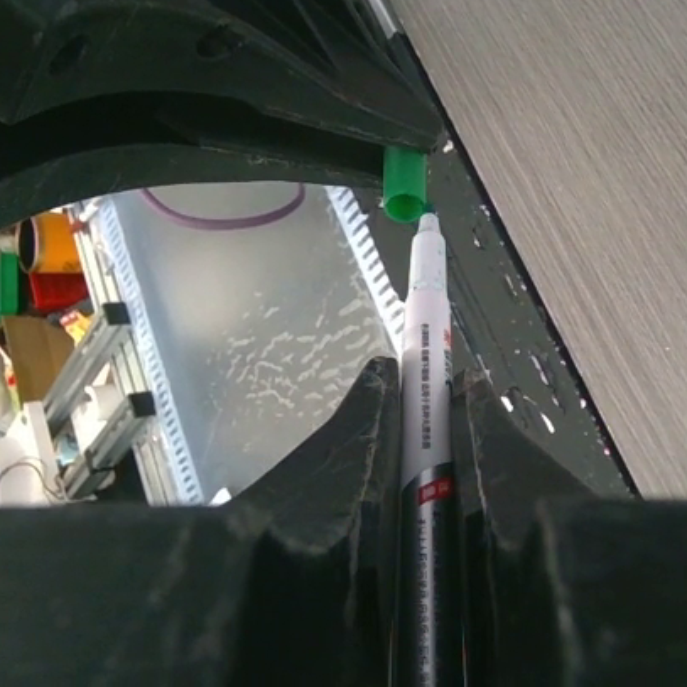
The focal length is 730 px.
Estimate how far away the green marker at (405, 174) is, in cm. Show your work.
Actual size ≈ 1.9 cm
Edge pixels: (405, 149), (405, 221)
Size in the image = 221 − 149 = 72 px
Depth = focal length × actual size ÷ size in the image = 730 × 1.9 ÷ 72 = 19.3 cm
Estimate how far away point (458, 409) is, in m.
0.122
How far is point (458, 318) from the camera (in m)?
0.503
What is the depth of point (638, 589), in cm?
3.3
